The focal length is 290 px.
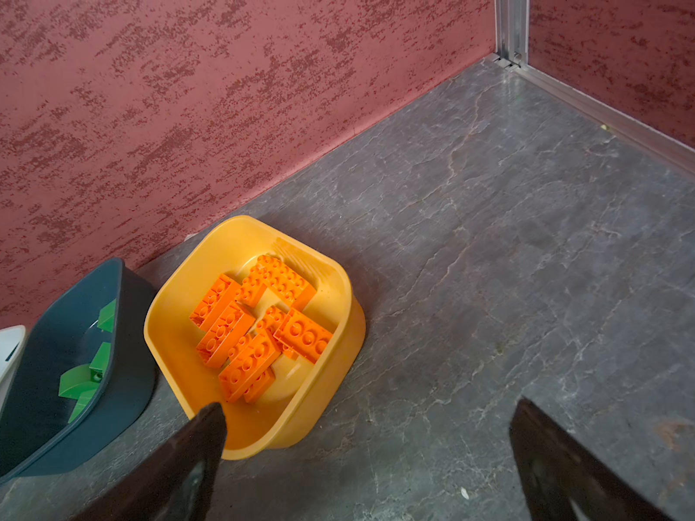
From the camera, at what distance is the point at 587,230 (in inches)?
9.55

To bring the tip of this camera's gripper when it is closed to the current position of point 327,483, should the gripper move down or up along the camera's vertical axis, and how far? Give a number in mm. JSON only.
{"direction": "down", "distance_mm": 118}

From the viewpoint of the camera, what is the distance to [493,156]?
327 mm

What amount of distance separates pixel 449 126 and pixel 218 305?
14.45 inches

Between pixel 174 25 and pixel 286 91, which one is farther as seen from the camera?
pixel 286 91

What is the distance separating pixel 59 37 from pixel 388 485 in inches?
21.10

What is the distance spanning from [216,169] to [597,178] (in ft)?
1.66

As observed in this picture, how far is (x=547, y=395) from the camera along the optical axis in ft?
0.66

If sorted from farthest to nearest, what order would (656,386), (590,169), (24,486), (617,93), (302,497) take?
(24,486), (617,93), (590,169), (302,497), (656,386)

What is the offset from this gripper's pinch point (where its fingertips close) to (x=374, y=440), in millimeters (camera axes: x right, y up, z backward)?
(18, -87, -142)

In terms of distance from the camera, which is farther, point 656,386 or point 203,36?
point 203,36

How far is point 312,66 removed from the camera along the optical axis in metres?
0.41

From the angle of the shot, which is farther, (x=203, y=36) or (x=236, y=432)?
(x=203, y=36)

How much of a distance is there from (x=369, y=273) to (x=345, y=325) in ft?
0.34

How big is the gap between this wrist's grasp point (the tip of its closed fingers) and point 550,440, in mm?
52

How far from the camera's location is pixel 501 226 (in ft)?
0.92

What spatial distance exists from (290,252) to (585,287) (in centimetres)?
28.2

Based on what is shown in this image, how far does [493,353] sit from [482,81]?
360mm

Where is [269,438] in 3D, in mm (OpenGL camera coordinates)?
(-52, -114, -206)

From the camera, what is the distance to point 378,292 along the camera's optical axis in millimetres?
306

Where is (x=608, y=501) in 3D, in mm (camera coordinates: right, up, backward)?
(51, -44, -55)

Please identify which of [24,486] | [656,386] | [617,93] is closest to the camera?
[656,386]

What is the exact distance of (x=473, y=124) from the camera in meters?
0.37

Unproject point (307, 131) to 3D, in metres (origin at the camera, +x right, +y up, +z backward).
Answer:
(-0.063, 0.198, -0.479)

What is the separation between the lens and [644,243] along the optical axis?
21.9 centimetres

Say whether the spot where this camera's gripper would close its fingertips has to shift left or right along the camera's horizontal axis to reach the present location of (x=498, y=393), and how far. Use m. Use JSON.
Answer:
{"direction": "right", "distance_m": 0.109}

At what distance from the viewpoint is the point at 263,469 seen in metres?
0.27
